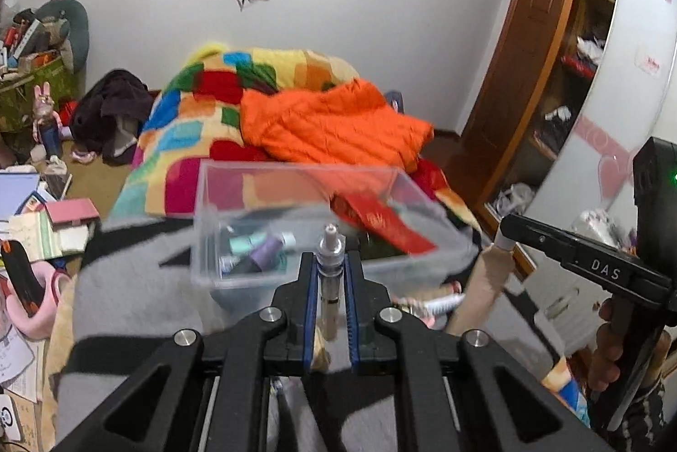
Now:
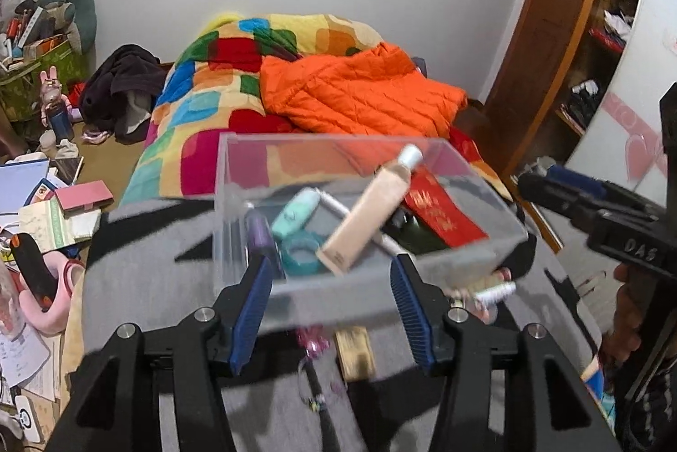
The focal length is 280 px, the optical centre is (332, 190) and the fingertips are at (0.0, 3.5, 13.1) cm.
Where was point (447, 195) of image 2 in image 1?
[399, 217]
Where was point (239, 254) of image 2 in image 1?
[213, 263]
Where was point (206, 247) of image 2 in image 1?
[185, 256]
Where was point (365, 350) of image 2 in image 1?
[323, 345]
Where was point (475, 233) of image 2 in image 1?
[423, 248]
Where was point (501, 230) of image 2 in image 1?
[449, 244]
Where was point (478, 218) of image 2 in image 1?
[428, 234]
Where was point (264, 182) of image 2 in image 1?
[239, 205]
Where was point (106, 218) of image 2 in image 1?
[100, 228]
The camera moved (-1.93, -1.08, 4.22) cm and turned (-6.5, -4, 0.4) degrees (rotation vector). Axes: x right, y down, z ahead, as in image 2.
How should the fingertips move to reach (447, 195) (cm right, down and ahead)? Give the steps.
Same point in image 1: (399, 217)
Lens distortion: too large to triangulate
Estimated depth ≈ 27.3 cm
Right of the camera ≈ 11.8 cm
Down from the camera ≈ 0.5 cm
Offset = (right, down, depth) − fingertips = (11.8, 0.5, 27.3) − (0.0, 3.5, 13.1) = (11.8, -3.0, 14.2) cm
Between the fingers? no
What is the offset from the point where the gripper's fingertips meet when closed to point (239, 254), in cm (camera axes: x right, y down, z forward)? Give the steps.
Same point in image 1: (213, 263)
Lens distortion: too large to triangulate
Estimated depth ≈ 21.9 cm
Right of the camera ≈ -7.8 cm
Down from the camera ≈ 5.3 cm
Offset = (right, down, depth) − fingertips = (-7.8, 5.3, 21.9) − (0.0, 3.5, 13.1) = (-7.8, 1.8, 8.8) cm
Between the fingers? no
